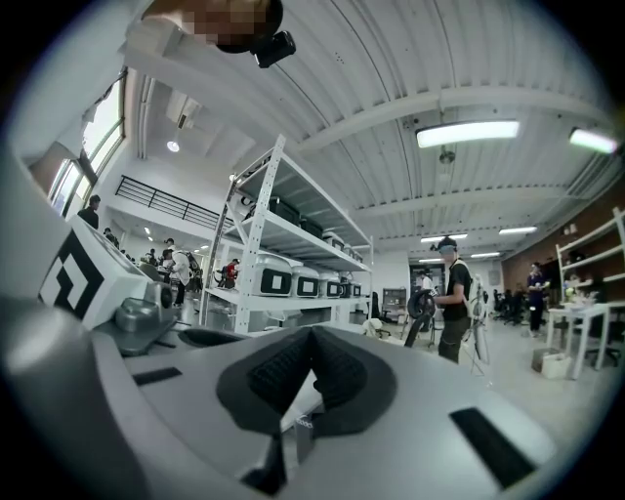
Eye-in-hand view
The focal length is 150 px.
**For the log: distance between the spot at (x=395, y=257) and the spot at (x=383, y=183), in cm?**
roughly 363 centimetres

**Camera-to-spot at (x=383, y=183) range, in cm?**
roughly 230 centimetres

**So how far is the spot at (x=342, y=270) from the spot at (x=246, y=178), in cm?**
roughly 189 centimetres

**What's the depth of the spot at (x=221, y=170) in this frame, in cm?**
roughly 497 centimetres

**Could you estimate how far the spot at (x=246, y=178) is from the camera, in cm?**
roughly 103 centimetres

